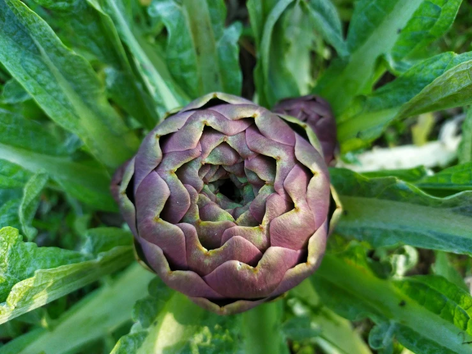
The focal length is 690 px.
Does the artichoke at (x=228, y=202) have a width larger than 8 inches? Nope
